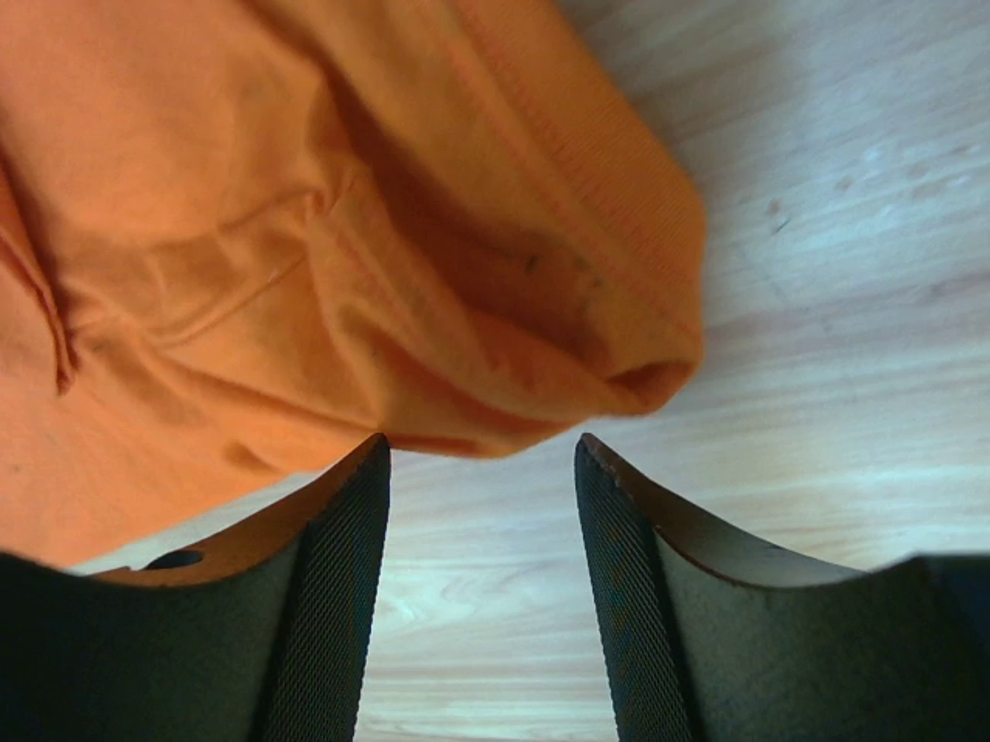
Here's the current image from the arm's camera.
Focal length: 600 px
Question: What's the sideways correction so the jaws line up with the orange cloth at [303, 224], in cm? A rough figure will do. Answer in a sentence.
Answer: To line the gripper up with the orange cloth, it needs to move 4 cm to the left.

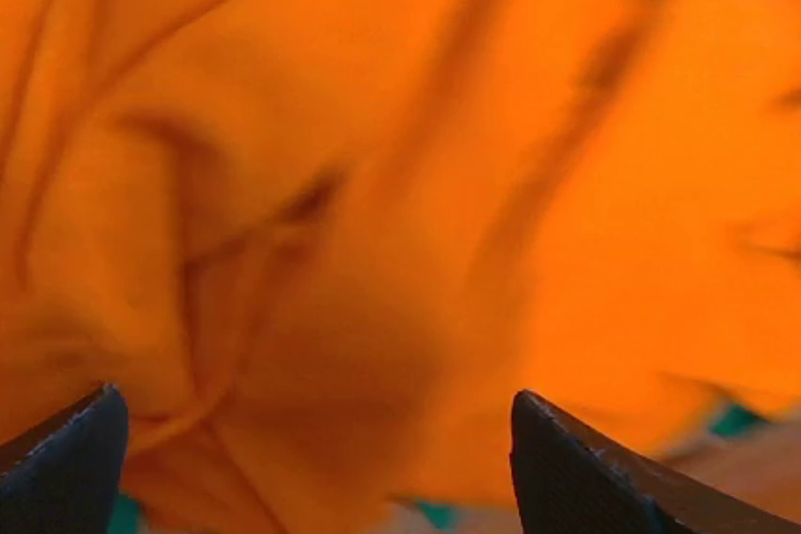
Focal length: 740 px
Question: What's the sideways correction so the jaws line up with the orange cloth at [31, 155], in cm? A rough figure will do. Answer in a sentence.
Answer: To line the gripper up with the orange cloth, it needs to move 5 cm to the left.

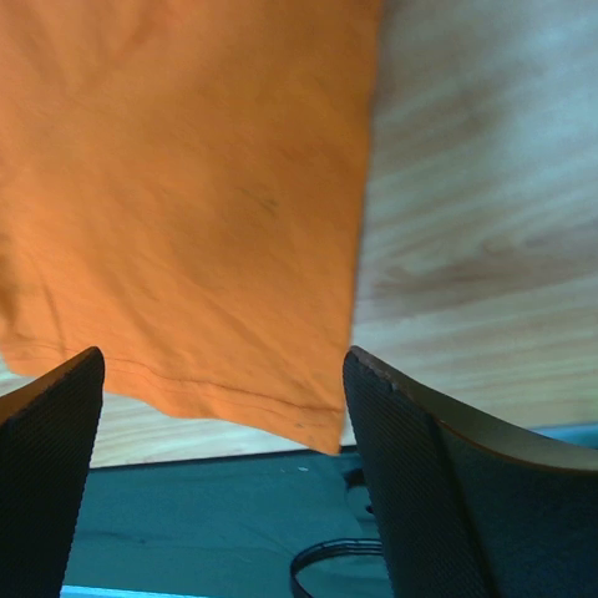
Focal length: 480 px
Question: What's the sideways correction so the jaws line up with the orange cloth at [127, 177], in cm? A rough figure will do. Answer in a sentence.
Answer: To line the gripper up with the orange cloth, it needs to move 3 cm to the left.

